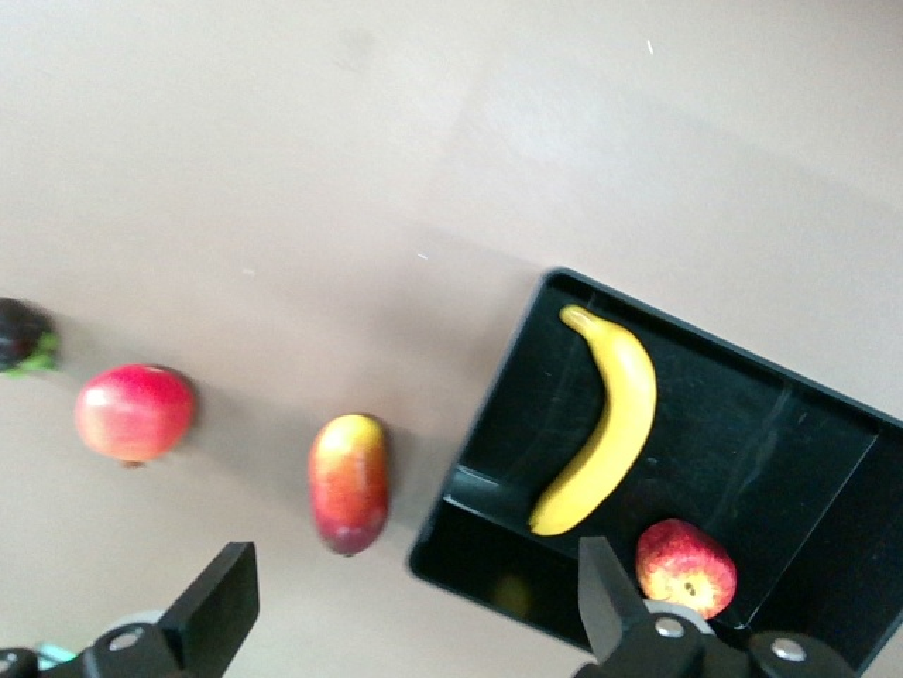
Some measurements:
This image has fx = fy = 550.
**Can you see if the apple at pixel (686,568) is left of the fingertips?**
Nope

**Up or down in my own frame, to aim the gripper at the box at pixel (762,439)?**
To aim directly at the box at pixel (762,439), the end effector must shift, in its own frame, down.

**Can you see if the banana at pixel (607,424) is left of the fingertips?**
Nope

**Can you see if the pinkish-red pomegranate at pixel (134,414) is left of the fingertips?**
Yep

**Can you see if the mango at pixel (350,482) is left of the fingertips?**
Yep

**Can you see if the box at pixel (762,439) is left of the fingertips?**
Nope

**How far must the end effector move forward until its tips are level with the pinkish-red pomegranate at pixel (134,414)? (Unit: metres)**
The pinkish-red pomegranate at pixel (134,414): 0.271 metres.

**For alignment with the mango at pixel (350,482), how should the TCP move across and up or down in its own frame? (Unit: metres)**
It's 0.073 metres to the left and 0.069 metres down.

